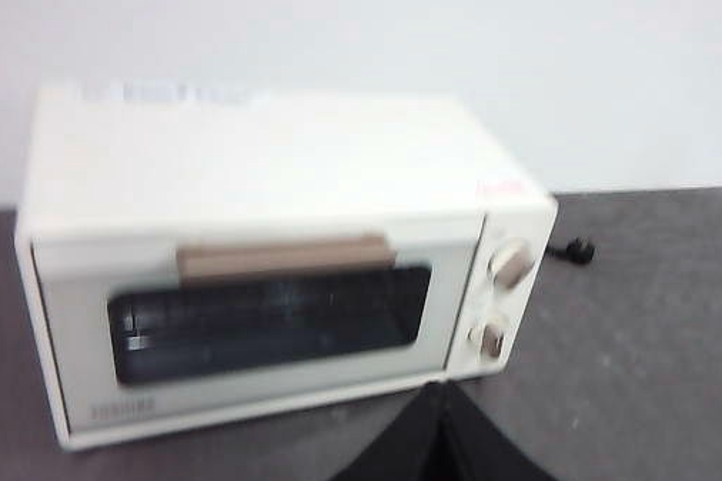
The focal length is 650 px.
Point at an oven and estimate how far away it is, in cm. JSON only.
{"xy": [274, 264], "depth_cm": 40.0}
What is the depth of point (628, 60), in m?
0.886
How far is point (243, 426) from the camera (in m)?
0.532
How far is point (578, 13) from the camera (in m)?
0.815
